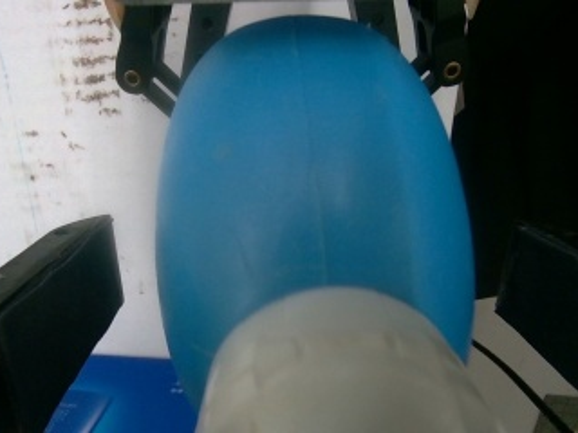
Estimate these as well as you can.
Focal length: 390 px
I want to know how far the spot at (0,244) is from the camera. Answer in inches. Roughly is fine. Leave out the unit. 11
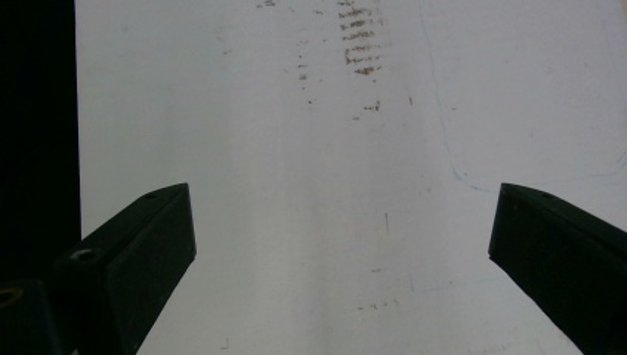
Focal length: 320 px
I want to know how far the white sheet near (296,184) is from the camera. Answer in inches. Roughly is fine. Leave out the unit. 10
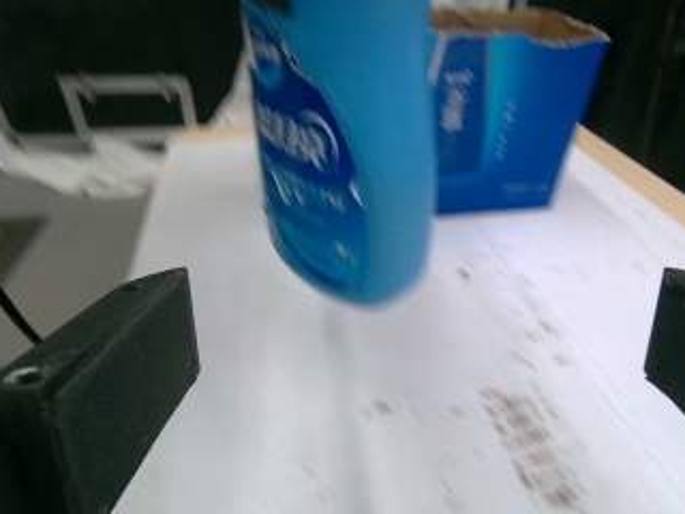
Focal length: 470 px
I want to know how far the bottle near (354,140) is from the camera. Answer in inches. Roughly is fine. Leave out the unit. 6
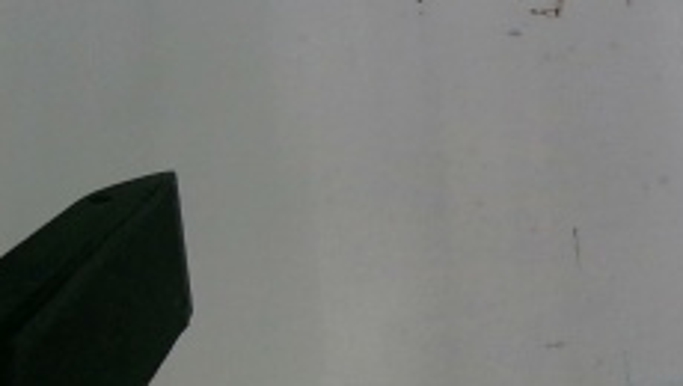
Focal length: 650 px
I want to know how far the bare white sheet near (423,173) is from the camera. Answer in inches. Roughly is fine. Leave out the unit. 10
